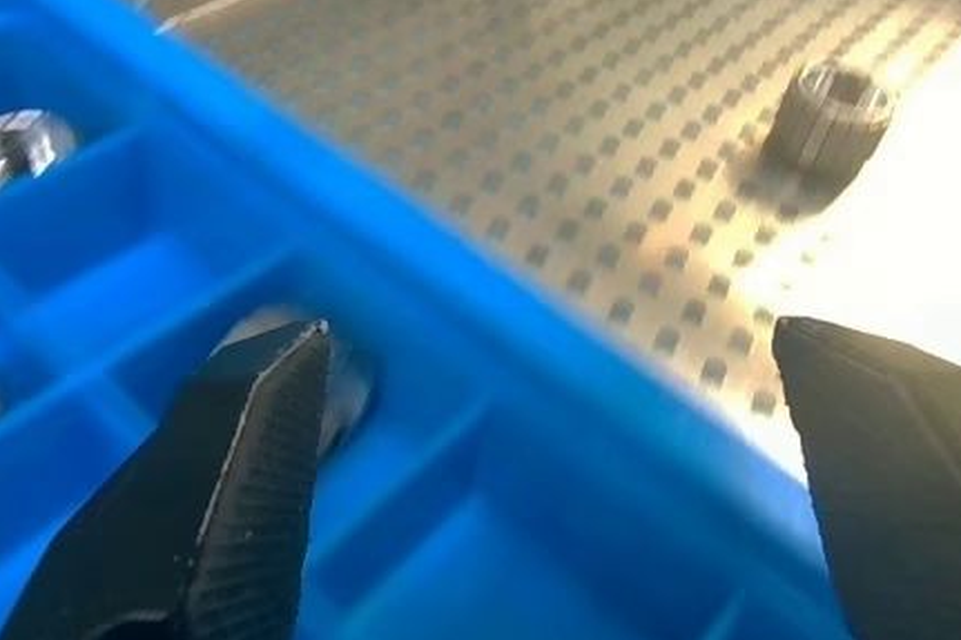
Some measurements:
What width must the gripper clear to close on the roller seen at (828, 112) in cm? Tell me briefly.
Answer:
Edge to edge, the roller seen at (828, 112) spans 3.4 centimetres.
